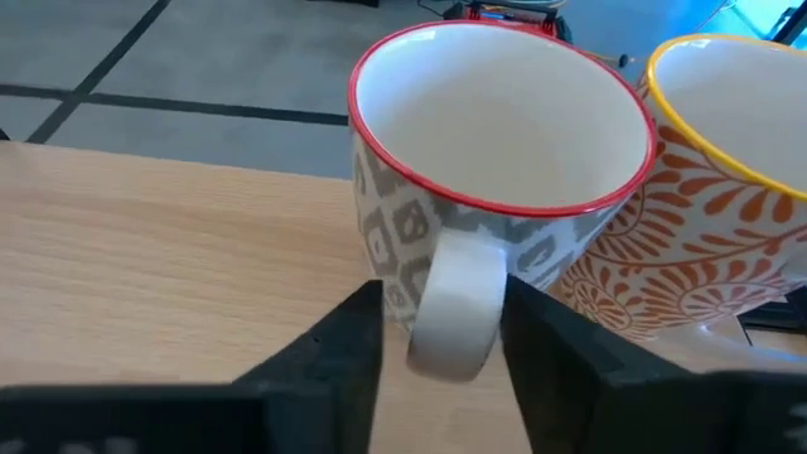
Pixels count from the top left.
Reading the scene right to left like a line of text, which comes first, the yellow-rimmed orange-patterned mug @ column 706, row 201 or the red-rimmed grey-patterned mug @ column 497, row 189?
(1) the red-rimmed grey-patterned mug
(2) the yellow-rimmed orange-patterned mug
2
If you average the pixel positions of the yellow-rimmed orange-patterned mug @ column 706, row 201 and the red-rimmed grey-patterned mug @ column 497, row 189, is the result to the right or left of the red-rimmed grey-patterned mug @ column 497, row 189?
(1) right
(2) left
1
